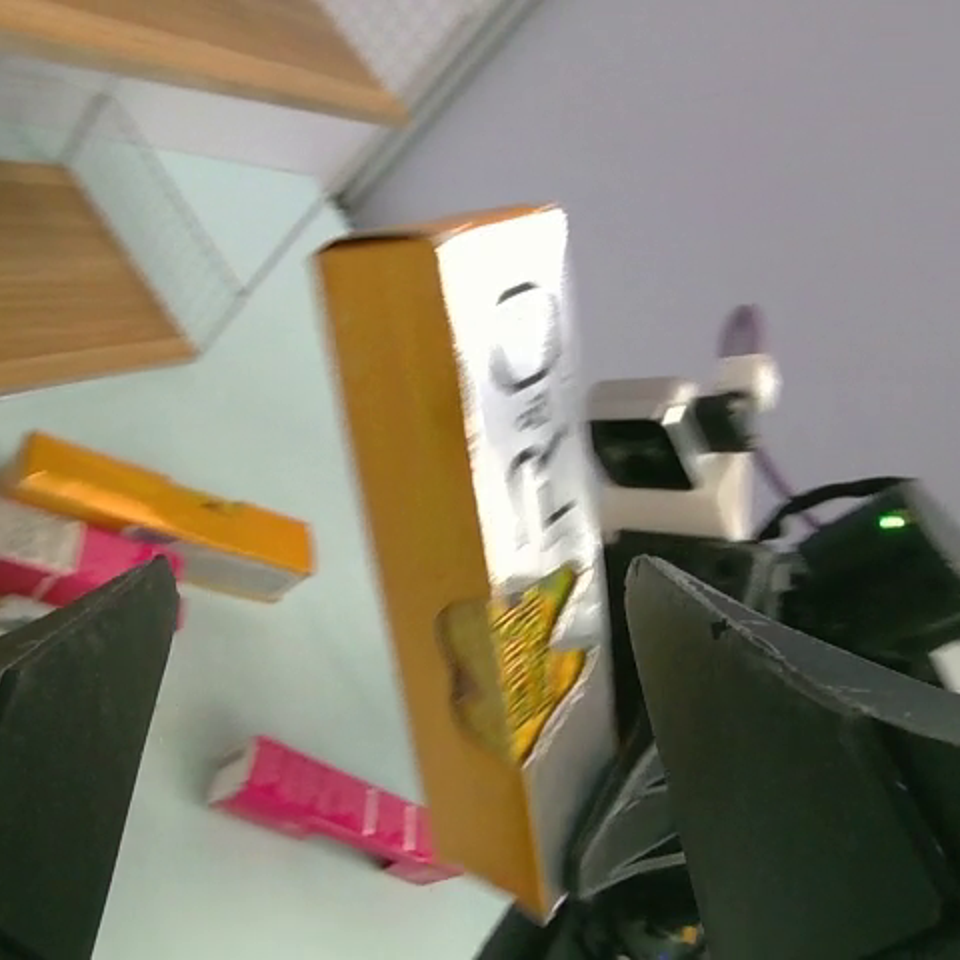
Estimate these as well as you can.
If this image were displayed mirrored, would the part of the smaller pink carton at column 269, row 785 show up on the right or left half?
A) left
B) right
Answer: B) right
If someone looks at a mirrored copy of this photo, which side, right or left, should they search for the smaller pink carton at column 269, row 785?
A) right
B) left
Answer: A) right
